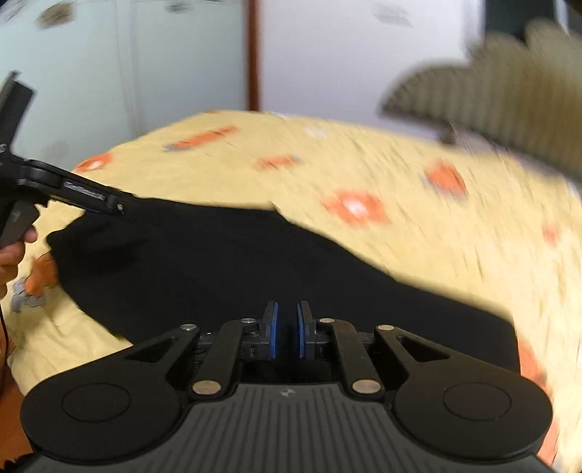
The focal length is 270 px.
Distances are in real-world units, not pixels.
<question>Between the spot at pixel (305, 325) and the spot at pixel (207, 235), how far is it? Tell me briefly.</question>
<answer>Roughly 233 mm.</answer>
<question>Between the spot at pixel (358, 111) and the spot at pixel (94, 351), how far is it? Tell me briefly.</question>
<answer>Roughly 1456 mm.</answer>
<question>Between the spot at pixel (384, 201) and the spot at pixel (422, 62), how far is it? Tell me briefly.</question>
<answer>Roughly 1105 mm.</answer>
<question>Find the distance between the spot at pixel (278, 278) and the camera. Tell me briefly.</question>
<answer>I'd estimate 269 mm.</answer>
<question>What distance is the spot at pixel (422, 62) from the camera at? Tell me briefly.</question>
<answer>That's 976 mm.</answer>
